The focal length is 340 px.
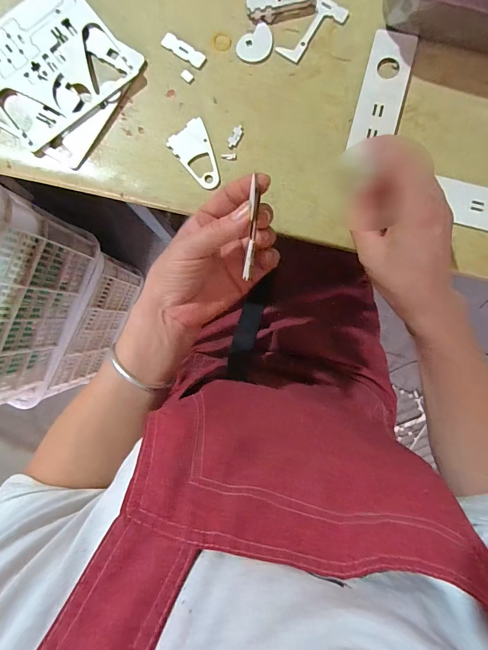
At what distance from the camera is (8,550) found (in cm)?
20.8

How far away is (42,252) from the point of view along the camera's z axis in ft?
1.973

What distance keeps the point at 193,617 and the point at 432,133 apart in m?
0.455

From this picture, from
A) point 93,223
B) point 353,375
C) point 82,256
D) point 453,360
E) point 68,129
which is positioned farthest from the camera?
point 93,223

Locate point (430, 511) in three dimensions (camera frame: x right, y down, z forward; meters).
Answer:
(0.116, 0.116, 0.210)

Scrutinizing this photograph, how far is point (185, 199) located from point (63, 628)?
34.2 centimetres

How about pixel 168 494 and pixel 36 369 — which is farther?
pixel 36 369

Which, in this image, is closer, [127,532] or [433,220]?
[127,532]

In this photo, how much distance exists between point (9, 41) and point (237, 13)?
0.247 meters

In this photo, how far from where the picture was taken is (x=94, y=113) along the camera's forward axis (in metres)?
0.362

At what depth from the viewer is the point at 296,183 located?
14.24 inches

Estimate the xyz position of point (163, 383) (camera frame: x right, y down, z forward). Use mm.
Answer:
(-76, 55, 316)

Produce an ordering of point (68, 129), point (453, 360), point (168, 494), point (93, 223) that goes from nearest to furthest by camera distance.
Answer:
point (168, 494)
point (453, 360)
point (68, 129)
point (93, 223)

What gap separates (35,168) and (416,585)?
1.560 feet

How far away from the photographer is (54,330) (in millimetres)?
763

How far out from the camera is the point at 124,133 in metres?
0.363

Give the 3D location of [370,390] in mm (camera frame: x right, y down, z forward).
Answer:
(186, 97, 499)

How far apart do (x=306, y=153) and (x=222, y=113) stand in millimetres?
100

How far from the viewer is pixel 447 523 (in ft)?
0.668

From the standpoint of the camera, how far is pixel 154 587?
0.164m

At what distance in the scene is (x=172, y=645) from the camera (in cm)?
14.6

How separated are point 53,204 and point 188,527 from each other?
943 millimetres
